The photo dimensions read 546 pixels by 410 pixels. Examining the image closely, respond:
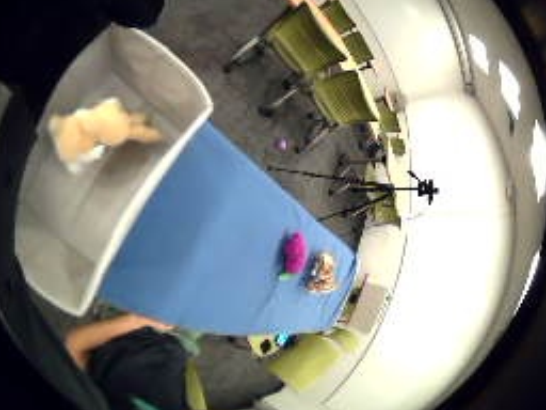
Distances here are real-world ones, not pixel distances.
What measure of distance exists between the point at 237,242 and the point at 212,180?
0.524 feet

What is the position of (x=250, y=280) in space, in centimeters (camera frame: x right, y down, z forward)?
(-5.6, 20.4, 40.7)

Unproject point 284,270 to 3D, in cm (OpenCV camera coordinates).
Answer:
(3.9, 20.1, 48.1)

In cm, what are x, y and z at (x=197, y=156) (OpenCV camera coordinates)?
(-16.2, -10.4, 31.4)

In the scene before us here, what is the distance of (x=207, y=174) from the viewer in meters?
0.330

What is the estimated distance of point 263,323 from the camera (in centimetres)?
44.4

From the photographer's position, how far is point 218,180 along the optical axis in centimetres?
34.5

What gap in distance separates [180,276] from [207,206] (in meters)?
0.168

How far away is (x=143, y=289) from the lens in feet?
0.798

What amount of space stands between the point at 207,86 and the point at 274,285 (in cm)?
134.8

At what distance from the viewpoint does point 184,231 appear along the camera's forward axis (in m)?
0.301

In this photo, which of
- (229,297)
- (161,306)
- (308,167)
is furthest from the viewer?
(308,167)

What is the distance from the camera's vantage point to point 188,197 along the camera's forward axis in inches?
12.03

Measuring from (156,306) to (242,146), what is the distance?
1.154 meters

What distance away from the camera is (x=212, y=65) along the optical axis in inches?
37.81

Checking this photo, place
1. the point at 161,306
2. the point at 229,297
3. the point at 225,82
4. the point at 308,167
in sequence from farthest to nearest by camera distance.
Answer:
the point at 308,167
the point at 225,82
the point at 229,297
the point at 161,306

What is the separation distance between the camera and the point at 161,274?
0.881 ft

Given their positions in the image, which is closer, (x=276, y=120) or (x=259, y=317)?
(x=259, y=317)

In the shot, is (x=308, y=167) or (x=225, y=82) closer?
(x=225, y=82)

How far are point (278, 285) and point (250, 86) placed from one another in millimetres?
1510

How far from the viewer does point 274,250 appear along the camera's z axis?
451mm

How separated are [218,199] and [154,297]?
0.263 meters

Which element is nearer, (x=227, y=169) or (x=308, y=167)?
(x=227, y=169)
